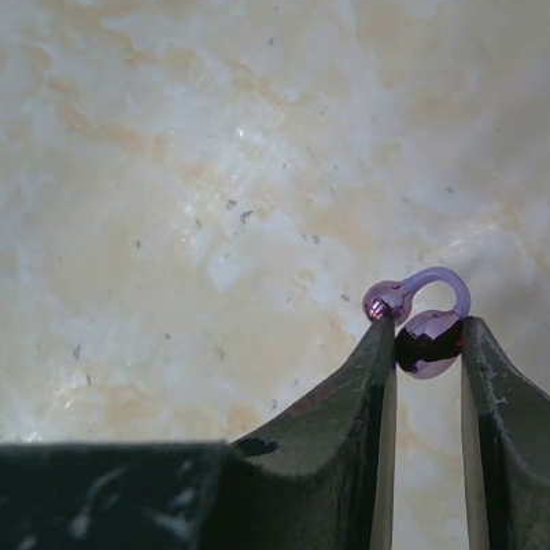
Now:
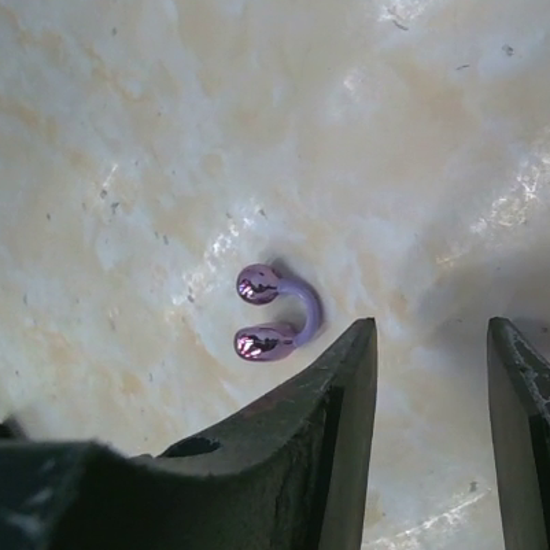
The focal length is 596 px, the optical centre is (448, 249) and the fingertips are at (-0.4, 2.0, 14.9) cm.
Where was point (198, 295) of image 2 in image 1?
[356, 291]
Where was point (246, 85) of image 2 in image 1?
[435, 75]
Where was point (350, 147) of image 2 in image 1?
out of view
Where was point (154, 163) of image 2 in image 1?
[309, 162]
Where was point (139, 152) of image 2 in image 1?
[289, 153]
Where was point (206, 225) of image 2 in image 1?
[376, 215]
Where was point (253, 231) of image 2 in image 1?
[436, 209]
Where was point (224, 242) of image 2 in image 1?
[400, 227]
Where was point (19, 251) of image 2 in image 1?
[80, 295]
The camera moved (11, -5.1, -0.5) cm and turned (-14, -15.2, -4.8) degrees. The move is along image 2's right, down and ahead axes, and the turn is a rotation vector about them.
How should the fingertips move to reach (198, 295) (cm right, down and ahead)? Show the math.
Same point in image 1: (356, 291)
Lens distortion: small
Corrected for the turn = (356, 291) rotated by (14, 15.2, 4.8) degrees = (519, 142)
Shift in x = 519 - 198 = 321 px
Pixels from centre = 519 - 448 = 71 px
Depth = (focal length * move right - pixels from centre * move ahead) / shift = (596 * 11 - 71 * (-0.5)) / 321 = (6556 - (-35.5)) / 321 = 6591.5 / 321 = 20.5 cm
Right of the camera = (x - centre x) * depth / focal length = (198 - 448) * 20.5 / 596 = -8.6 cm
Down from the camera = (y - centre y) * depth / focal length = (295 - 249) * 20.5 / 596 = 1.6 cm
Offset = (right, down, depth) - fingertips = (-8.6, 1.6, 20.5) - (-0.4, 2.0, 14.9) = (-8.2, -0.4, 5.6) cm
Between the fingers? no
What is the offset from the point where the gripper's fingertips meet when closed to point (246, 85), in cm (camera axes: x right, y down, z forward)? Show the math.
Same point in image 1: (435, 75)
Lens distortion: small
Corrected for the turn = (435, 75) rotated by (14, 15.2, 4.8) degrees = (629, -103)
Shift in x = 629 - 246 = 383 px
Pixels from centre = 629 - 448 = 181 px
Depth = (focal length * move right - pixels from centre * move ahead) / shift = (596 * 11 - 181 * (-0.5)) / 383 = (6556 - (-90.5)) / 383 = 6646.5 / 383 = 17.4 cm
Right of the camera = (x - centre x) * depth / focal length = (246 - 448) * 17.4 / 596 = -5.9 cm
Down from the camera = (y - centre y) * depth / focal length = (85 - 249) * 17.4 / 596 = -4.8 cm
Offset = (right, down, depth) - fingertips = (-5.9, -4.8, 17.4) - (-0.4, 2.0, 14.9) = (-5.5, -6.8, 2.5) cm
Between the fingers? no
